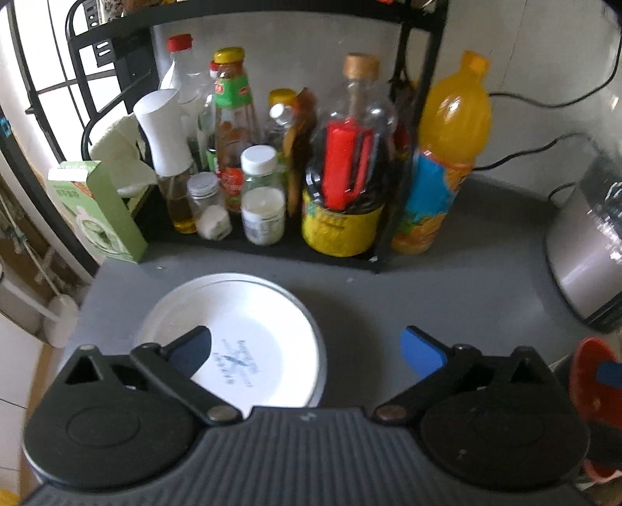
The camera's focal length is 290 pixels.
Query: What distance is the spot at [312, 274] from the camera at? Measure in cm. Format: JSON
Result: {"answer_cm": 38.6}
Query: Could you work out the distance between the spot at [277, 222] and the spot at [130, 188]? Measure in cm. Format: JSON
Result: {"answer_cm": 23.2}
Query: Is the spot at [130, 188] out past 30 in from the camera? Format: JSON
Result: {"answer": false}
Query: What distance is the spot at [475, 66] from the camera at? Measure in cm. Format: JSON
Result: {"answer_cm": 20.2}
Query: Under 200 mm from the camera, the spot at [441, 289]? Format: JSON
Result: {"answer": false}
